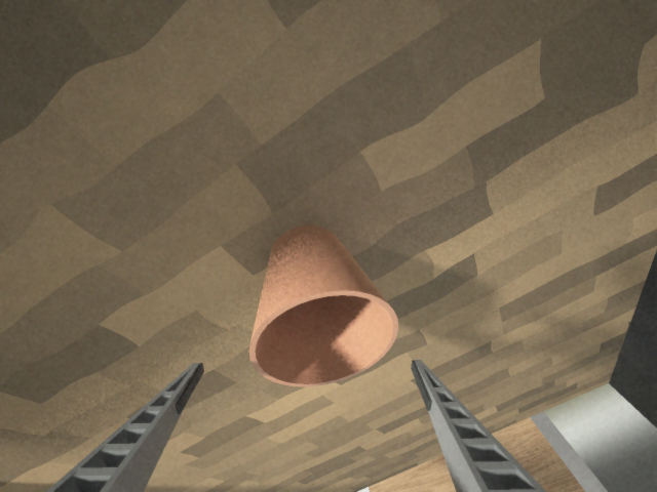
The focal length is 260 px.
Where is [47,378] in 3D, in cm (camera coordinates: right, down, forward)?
(-24.4, 11.5, 23.0)

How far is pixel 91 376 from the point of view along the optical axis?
23.9 cm

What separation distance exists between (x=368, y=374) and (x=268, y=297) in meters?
0.256

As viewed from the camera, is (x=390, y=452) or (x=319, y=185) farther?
(x=390, y=452)

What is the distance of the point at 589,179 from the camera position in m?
0.226

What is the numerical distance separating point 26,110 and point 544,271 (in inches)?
16.65

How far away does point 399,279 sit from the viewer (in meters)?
0.248

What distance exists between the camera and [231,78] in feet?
0.447

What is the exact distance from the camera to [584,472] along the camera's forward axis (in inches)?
59.62

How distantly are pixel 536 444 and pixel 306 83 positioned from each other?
1.528m

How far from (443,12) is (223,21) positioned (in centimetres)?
11.2

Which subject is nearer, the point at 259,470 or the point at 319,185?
the point at 319,185

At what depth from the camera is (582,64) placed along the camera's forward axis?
0.553 ft

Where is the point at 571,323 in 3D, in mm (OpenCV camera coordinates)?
(341, 109, 371)

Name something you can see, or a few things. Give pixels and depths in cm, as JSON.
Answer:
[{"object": "cup", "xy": [322, 324], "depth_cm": 19.6}]

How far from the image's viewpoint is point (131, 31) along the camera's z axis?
11.9 cm

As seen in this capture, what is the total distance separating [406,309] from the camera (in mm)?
276

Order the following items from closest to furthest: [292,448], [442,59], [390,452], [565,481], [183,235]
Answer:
[442,59]
[183,235]
[292,448]
[390,452]
[565,481]
